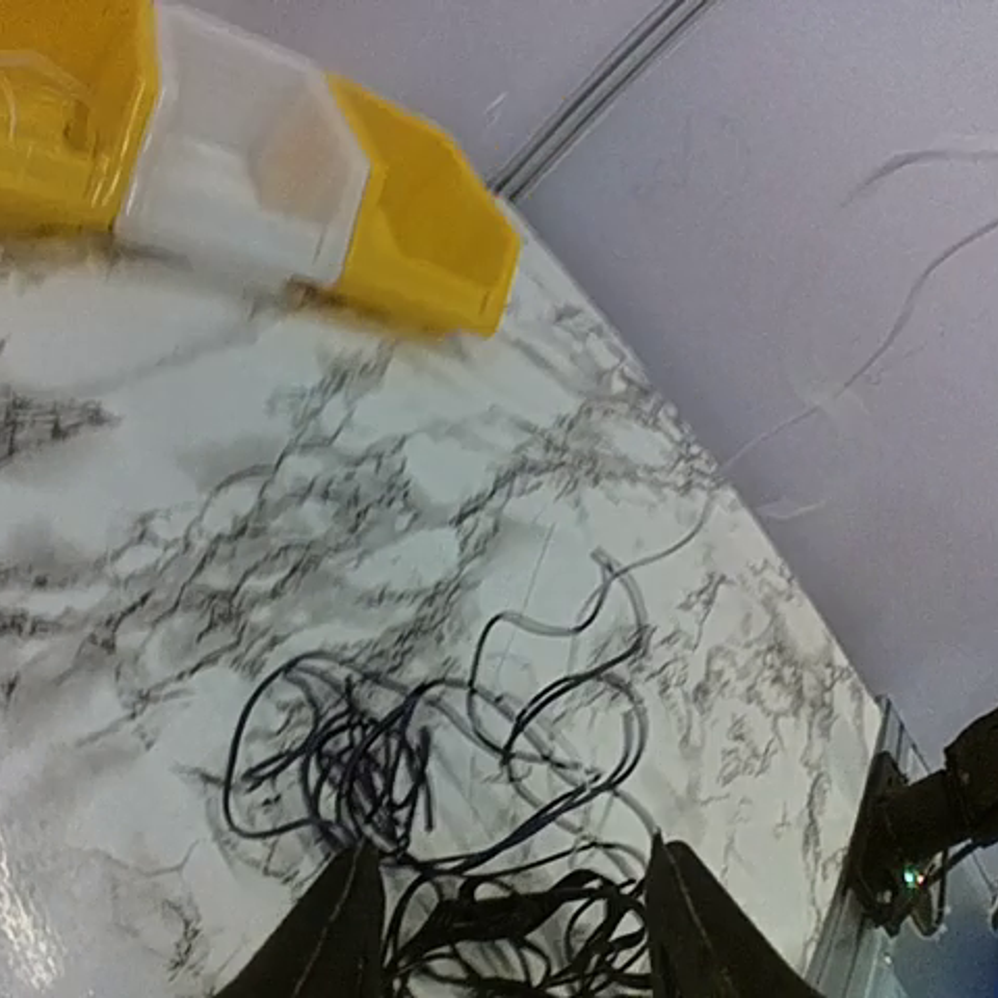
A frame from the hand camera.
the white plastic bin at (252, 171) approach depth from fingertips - 39 centimetres
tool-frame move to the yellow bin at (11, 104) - Left: 28 centimetres, then up: 18 centimetres, then forward: 28 centimetres
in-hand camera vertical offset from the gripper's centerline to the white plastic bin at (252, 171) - Up: 12 centimetres
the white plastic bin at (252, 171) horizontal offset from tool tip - Left: 17 centimetres
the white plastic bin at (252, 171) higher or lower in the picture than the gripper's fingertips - Higher
